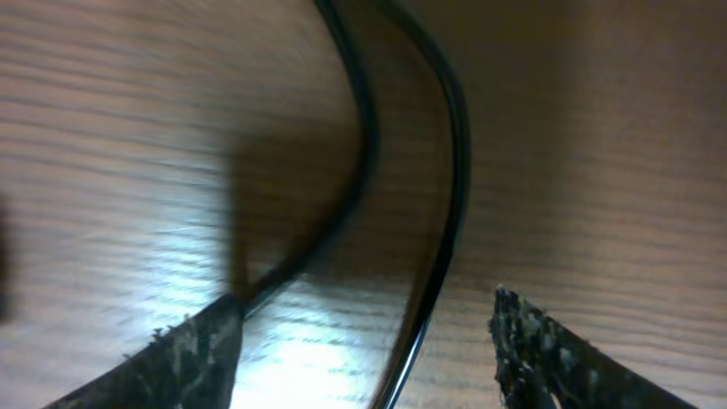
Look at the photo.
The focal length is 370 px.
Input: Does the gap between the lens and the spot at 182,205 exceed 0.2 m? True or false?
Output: False
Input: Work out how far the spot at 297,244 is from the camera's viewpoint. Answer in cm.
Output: 10.3 cm
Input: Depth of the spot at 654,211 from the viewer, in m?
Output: 0.111 m
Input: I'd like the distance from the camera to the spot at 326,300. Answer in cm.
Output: 10.6 cm
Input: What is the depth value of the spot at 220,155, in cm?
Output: 9.7 cm
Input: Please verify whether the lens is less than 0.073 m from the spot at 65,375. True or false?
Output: False
